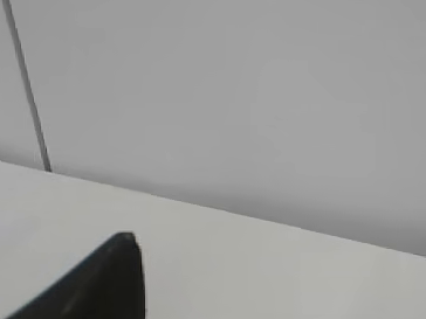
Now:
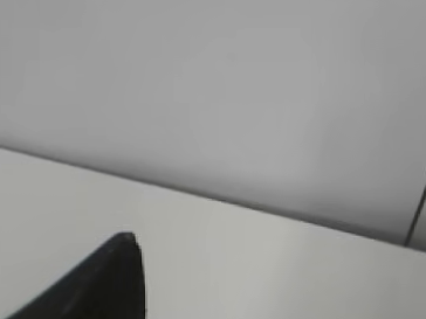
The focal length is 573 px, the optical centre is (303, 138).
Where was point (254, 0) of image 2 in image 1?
out of view
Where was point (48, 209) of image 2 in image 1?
hidden
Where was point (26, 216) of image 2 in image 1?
hidden
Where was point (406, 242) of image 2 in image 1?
out of view
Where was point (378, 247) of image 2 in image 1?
out of view
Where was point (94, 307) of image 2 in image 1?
on the gripper
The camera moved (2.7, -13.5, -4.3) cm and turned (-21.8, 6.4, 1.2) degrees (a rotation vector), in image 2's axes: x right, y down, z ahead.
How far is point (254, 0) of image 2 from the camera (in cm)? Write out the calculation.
In image 1: out of view, so can't triangulate
Estimated depth ~ 32.2 cm
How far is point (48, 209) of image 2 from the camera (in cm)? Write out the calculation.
In image 1: hidden, so can't triangulate
Estimated depth ~ 44.8 cm
